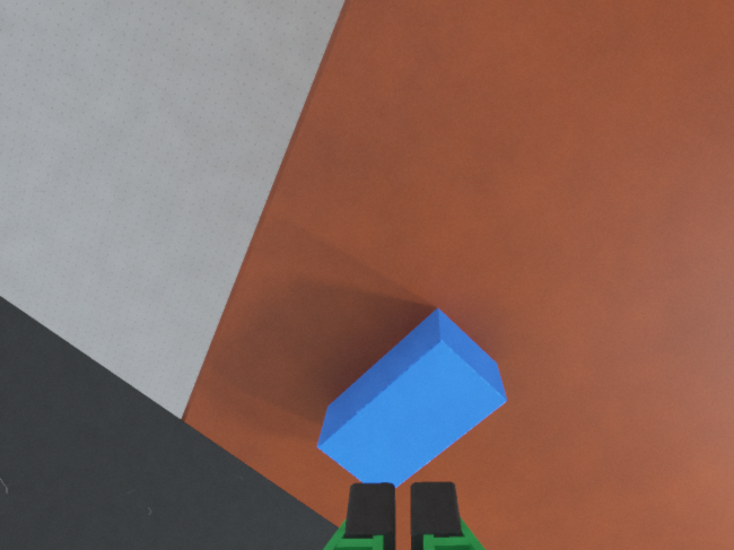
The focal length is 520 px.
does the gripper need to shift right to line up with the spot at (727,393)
yes
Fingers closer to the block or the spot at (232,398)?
the block
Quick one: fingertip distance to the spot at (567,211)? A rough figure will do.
10 centimeters
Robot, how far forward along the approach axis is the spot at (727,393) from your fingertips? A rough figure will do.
7 centimeters
